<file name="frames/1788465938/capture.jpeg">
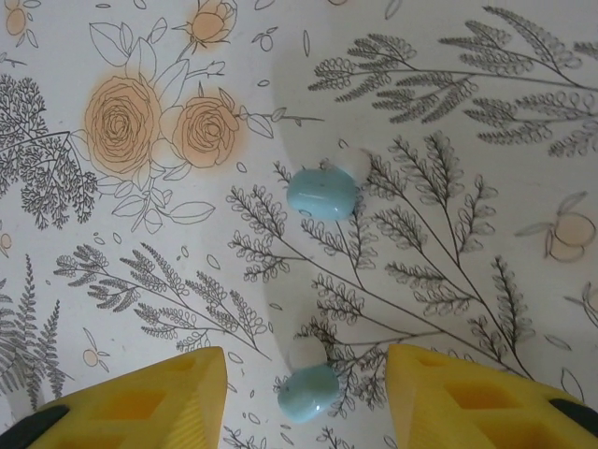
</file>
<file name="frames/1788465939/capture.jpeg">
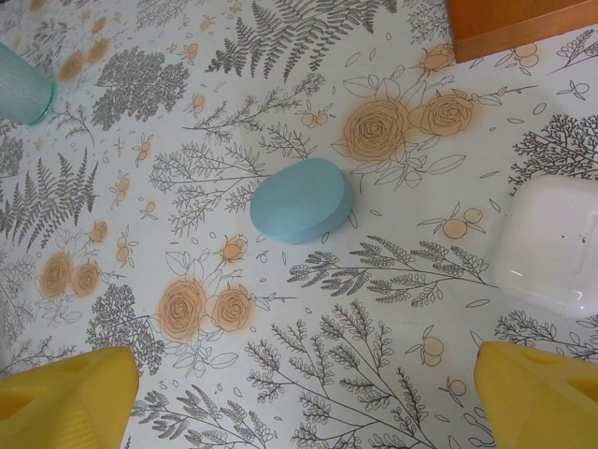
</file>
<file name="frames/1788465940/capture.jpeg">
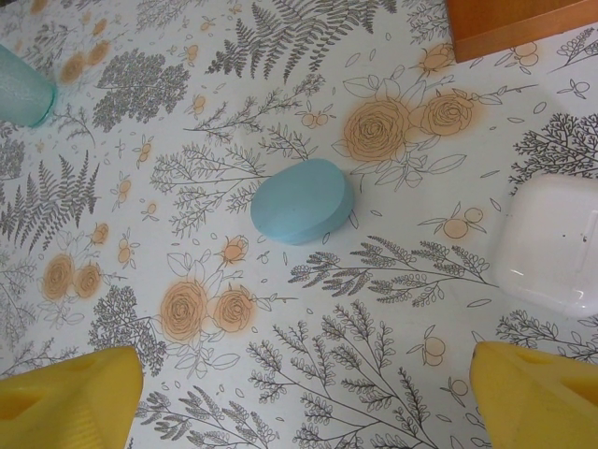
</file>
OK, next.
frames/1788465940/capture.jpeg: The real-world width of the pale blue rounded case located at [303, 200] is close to 5.9 cm.
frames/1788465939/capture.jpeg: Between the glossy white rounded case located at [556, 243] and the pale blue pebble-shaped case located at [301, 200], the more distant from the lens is the pale blue pebble-shaped case.
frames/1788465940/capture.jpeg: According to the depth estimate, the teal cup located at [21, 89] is 36.1 cm from the camera.
